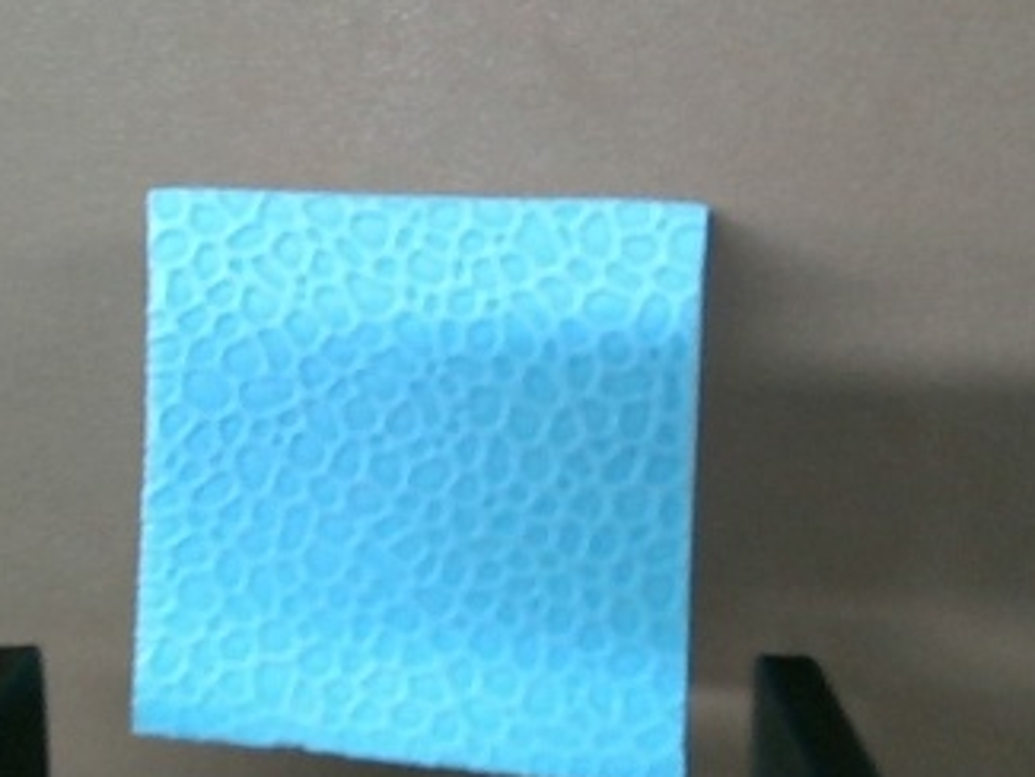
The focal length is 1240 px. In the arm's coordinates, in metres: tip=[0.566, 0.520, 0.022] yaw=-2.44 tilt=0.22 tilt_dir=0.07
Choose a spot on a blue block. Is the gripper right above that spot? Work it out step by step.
Blue block: at (425, 402)
Going straight down, the gripper lands at: (450, 623)
Gap right in the picture ≈ 0.011 m, ignoring height (the point only appears left of the landing spot because of the viewpoint)
Gap up in the picture ≈ 0.042 m
Picture right, in the arm's axes = (cos(yaw), sin(yaw)) = (cos(-2.44), sin(-2.44)) = (-0.764, -0.645)
Picture up, in the arm's axes = (-sin(yaw), cos(yaw)) = (0.645, -0.764)
Move = gap right · picture right + gap up · picture up = 0.011 · (-0.764, -0.645) + 0.042 · (0.645, -0.764) = (0.019, -0.039) m
New position = tip + move = (0.566, 0.520) + (0.019, -0.039) = (0.585, 0.481) m
Length of the move = √(0.019² + (-0.039)²) = 0.043 m
Lined up (within 0.02 m)? 0.043 ≥ 0.02, so no
